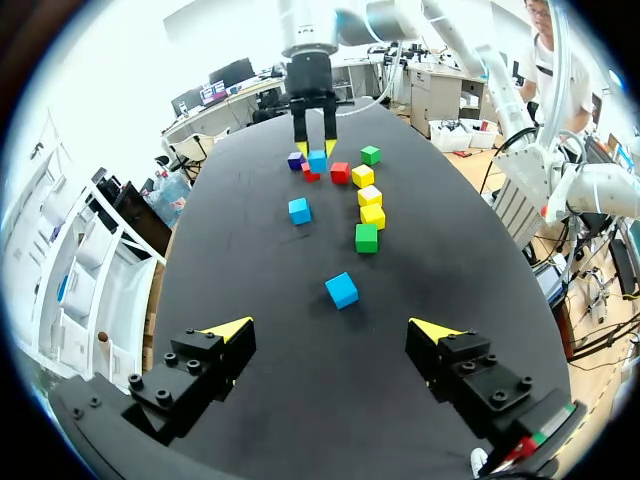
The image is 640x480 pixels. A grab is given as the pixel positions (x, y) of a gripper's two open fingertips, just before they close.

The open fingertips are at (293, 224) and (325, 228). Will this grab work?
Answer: No

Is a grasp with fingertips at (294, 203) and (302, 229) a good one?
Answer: Yes

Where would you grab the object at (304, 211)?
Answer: [[287, 218], [315, 210]]

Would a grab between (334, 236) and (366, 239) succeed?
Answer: No

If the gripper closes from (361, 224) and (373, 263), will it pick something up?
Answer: No

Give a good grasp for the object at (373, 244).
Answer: [[350, 242], [383, 242]]

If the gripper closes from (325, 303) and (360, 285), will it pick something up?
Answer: Yes

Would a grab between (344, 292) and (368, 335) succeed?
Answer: No

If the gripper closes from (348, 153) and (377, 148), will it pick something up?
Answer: No

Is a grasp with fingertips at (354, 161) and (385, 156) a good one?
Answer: Yes

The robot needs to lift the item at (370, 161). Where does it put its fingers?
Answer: [[357, 158], [383, 160]]

